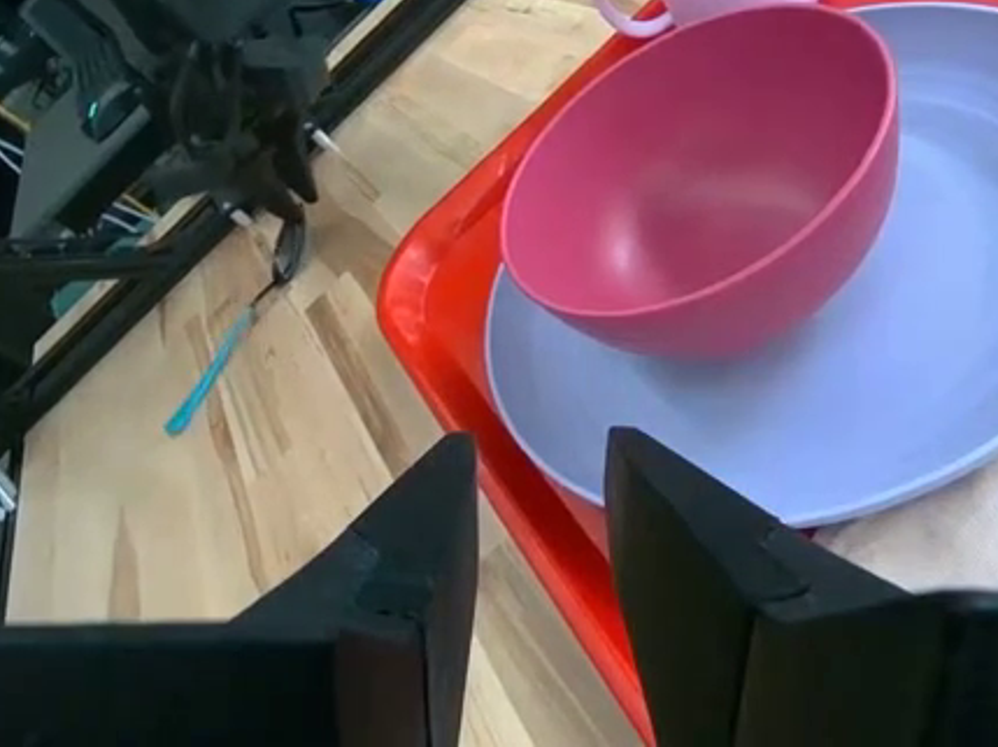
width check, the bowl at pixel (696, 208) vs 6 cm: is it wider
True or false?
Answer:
true
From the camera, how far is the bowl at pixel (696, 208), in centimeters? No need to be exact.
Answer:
The bowl at pixel (696, 208) is at a depth of 34 cm.
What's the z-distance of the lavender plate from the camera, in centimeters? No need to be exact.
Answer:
The distance from the camera to the lavender plate is 26 cm.
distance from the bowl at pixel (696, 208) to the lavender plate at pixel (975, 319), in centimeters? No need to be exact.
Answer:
Taking depth into account, the bowl at pixel (696, 208) and the lavender plate at pixel (975, 319) are 12 cm apart.
